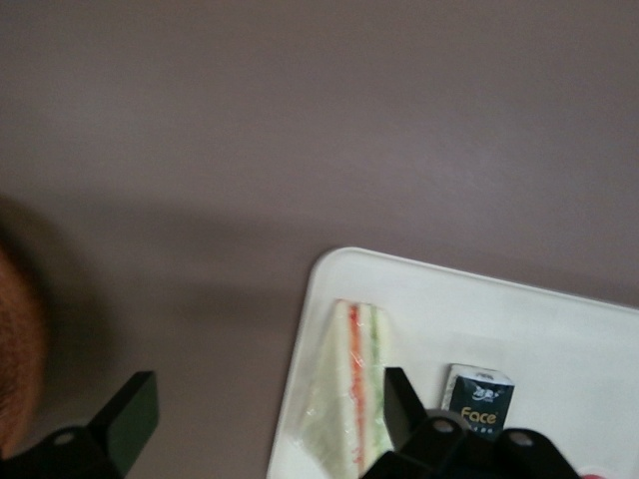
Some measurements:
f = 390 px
### Point to the tray.
(x=559, y=338)

### depth of point (x=91, y=437)
(in inches) Round it. Say it as you would aloud.
four inches

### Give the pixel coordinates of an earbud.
no earbud in view

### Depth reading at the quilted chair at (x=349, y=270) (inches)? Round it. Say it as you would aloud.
can't see any quilted chair

